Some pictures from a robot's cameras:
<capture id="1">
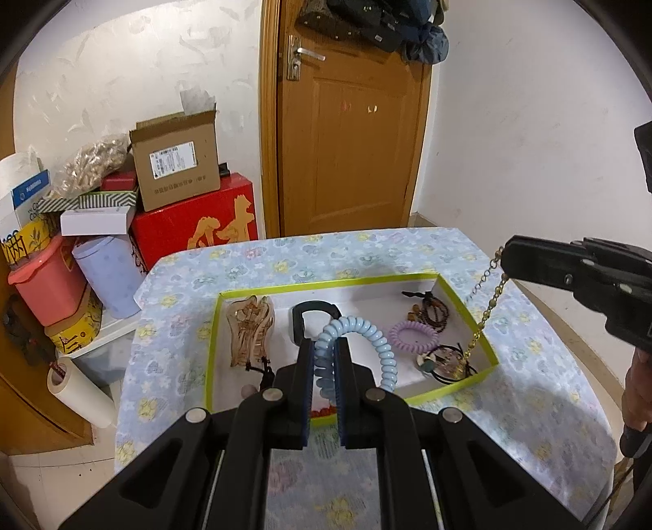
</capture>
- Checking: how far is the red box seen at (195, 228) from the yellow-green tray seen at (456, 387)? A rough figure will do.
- 75 centimetres
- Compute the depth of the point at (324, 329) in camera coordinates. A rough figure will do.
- 13 centimetres
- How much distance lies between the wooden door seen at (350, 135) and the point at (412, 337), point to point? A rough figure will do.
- 95 centimetres
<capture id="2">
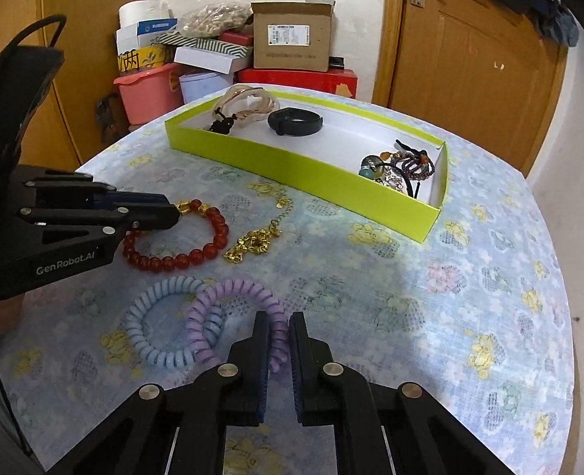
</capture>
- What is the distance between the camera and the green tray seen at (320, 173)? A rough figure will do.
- 18 centimetres
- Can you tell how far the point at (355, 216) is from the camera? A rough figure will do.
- 19 centimetres
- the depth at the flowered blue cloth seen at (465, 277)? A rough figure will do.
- 15 centimetres
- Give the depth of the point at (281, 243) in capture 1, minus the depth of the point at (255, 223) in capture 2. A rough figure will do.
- 23 centimetres
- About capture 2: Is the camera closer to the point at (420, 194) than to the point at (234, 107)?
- Yes
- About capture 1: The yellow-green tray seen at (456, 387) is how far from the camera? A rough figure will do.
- 20 centimetres
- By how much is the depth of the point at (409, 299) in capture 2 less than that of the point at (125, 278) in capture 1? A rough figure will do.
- 40 centimetres
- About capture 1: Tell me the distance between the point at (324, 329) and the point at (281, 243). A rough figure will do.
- 29 centimetres
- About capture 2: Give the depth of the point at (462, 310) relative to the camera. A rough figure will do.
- 13 centimetres
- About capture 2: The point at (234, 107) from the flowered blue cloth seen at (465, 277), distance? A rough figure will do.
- 29 centimetres
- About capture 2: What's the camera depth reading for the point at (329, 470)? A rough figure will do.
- 8 centimetres
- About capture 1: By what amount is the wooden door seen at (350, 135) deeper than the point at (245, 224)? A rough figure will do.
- 14 centimetres
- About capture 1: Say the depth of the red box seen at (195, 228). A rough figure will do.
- 68 centimetres
